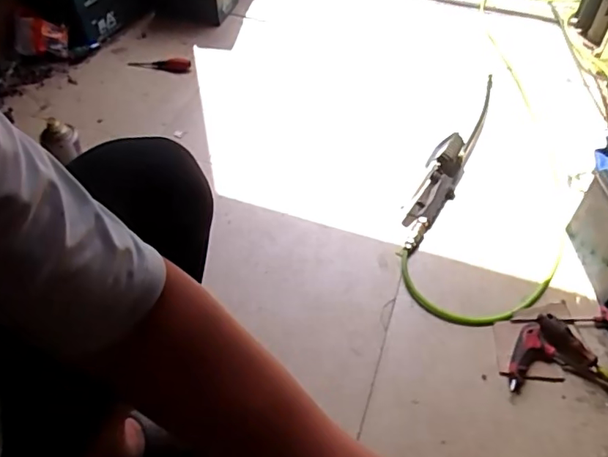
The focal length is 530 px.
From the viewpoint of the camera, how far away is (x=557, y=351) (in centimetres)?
86.2

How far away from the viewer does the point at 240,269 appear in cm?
97.0

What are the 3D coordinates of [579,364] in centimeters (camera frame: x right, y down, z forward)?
(44.4, 21.4, 85.4)

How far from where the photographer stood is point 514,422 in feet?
2.652

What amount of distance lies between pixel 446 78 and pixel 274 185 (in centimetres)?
80.4

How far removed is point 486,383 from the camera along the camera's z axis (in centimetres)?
84.3

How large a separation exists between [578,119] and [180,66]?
1.073 meters

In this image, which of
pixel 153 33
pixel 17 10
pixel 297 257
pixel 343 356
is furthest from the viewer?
pixel 153 33

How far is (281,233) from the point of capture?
102.9 centimetres

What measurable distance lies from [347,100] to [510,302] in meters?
1.166

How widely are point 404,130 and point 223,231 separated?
1.077 m

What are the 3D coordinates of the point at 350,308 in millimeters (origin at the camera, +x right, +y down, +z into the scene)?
(83, 134, 930)

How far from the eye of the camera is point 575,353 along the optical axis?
85.7cm

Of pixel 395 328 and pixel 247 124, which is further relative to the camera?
pixel 247 124

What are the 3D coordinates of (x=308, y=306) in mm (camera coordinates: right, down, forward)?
(10, 132, 937)

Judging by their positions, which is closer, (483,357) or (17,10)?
(483,357)

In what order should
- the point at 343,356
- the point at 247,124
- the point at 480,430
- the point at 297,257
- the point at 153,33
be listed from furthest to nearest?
the point at 247,124, the point at 153,33, the point at 297,257, the point at 343,356, the point at 480,430

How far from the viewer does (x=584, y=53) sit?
152.4 cm

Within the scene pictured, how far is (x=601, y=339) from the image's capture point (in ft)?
2.911

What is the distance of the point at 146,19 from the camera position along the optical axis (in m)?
1.438

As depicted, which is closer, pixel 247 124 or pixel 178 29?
pixel 178 29

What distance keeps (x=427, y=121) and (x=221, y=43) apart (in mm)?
801

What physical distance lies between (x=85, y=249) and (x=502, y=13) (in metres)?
1.689
